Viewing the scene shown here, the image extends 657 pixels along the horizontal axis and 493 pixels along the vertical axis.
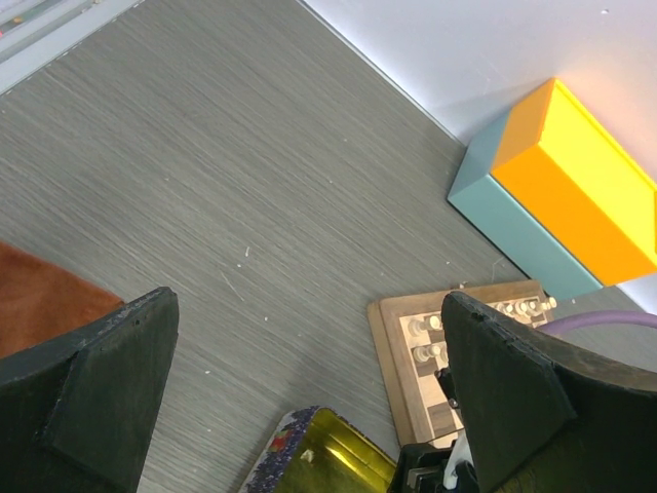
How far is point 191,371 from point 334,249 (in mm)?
196

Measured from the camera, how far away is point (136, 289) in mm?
357

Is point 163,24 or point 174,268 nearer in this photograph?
point 174,268

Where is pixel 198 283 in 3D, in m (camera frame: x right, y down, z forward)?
(-0.115, 0.033, 0.387)

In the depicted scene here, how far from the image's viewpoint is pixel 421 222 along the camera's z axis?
0.569 m

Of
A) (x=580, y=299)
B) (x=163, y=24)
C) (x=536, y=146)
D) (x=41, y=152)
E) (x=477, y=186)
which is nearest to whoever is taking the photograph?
(x=41, y=152)

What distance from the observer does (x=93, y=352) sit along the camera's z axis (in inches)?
3.63

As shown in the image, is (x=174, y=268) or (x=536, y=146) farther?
(x=536, y=146)

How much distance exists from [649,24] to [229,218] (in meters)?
0.526

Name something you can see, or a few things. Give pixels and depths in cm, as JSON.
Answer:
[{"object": "tray", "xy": [333, 457], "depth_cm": 35.2}]

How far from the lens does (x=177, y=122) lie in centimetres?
43.4

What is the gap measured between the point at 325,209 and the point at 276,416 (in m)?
0.224

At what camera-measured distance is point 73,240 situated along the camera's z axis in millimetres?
345

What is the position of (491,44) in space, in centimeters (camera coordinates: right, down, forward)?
(21.5, -26.7, 59.2)

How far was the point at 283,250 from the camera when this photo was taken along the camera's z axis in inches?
17.52

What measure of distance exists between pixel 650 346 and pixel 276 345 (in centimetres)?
69.0

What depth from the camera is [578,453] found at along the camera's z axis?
2.80 inches

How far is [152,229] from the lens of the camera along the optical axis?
0.382 meters
